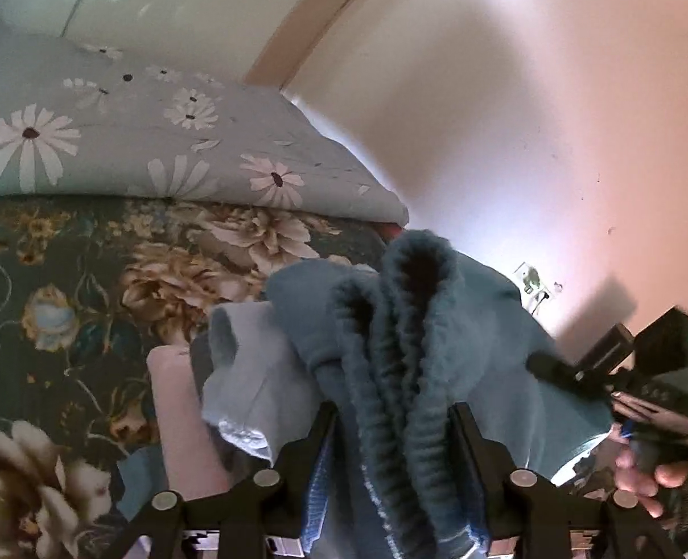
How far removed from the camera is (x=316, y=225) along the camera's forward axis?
28.10 inches

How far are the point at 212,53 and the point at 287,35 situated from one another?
1.906 m

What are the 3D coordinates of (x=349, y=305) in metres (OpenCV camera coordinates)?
(0.002, 0.009, 0.126)

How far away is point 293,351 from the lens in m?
0.145

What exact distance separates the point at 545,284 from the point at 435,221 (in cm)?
79.5

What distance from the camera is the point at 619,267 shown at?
1325 millimetres

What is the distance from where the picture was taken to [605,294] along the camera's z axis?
1.374 meters

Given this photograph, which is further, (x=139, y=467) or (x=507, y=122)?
(x=507, y=122)

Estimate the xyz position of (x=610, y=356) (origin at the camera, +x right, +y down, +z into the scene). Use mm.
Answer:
(1077, 287, 1105)

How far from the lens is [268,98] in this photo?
3.974 feet

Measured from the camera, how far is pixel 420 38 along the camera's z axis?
2.172 m

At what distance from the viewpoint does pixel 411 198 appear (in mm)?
2262

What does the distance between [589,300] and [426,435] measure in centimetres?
179.3

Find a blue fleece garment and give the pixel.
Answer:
(412, 374)

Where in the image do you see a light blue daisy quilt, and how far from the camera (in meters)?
(127,135), 0.473 meters

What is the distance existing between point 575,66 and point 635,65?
375 millimetres

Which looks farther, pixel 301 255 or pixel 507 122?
pixel 507 122

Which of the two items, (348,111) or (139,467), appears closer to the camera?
(139,467)

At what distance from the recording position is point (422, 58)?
216.9cm

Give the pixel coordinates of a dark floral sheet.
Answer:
(70,317)
